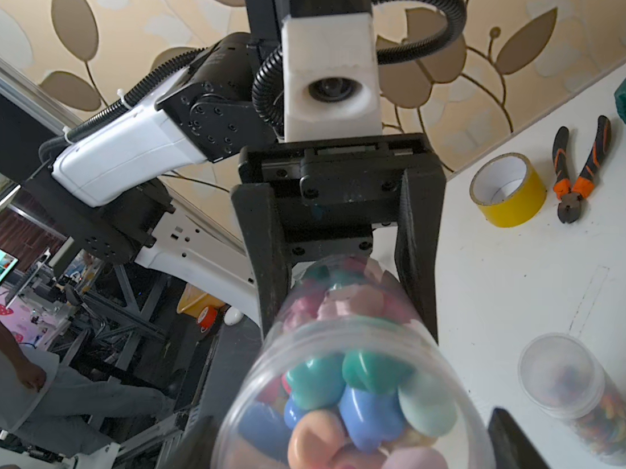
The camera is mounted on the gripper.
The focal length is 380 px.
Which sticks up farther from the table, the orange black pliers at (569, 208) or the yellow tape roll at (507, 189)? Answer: The yellow tape roll.
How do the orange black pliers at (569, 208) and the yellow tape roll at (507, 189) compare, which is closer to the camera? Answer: The orange black pliers.
